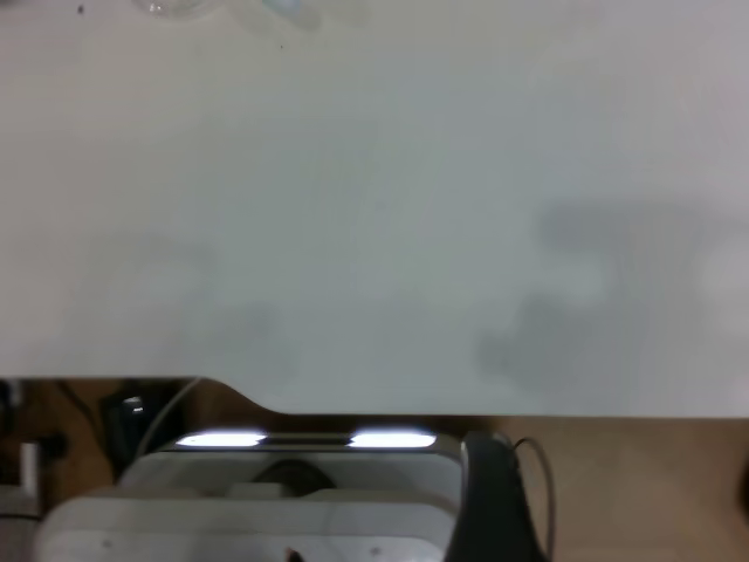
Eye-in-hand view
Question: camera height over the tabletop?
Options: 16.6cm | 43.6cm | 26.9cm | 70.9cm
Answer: 43.6cm

